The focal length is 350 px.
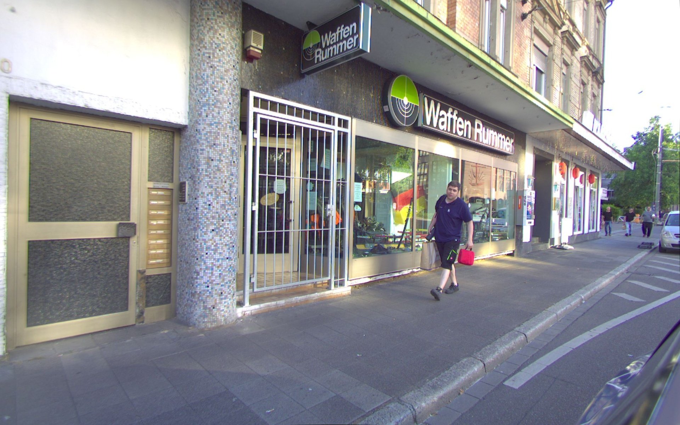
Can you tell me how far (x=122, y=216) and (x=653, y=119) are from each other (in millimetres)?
67358

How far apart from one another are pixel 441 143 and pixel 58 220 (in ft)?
21.0

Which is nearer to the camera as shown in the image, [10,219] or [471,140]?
[10,219]

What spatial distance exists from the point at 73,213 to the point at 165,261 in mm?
1038

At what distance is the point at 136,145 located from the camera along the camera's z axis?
392cm

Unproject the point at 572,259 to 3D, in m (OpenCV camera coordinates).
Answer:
(6.82, 1.40, 10.11)

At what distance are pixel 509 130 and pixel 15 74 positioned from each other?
9.53m

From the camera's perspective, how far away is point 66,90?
329 centimetres

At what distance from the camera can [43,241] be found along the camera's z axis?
3377mm

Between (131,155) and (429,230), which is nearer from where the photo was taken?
(131,155)

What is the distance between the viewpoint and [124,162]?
384 cm

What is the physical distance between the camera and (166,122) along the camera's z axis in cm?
401

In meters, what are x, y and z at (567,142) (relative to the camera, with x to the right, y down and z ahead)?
(8.34, -2.27, 12.61)

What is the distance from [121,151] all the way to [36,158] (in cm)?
73

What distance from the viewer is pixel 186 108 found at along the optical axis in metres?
4.04

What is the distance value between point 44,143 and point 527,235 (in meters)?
12.0

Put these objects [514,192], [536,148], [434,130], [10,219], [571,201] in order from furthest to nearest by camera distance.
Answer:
[571,201] > [536,148] > [514,192] > [434,130] > [10,219]

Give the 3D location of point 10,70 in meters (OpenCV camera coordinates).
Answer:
(-2.80, -1.14, 3.03)

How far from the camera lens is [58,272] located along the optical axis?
11.4ft

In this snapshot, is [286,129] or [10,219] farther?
[286,129]

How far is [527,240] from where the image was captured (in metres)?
11.2

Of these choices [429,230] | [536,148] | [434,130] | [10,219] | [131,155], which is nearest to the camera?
[10,219]

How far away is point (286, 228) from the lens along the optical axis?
470cm
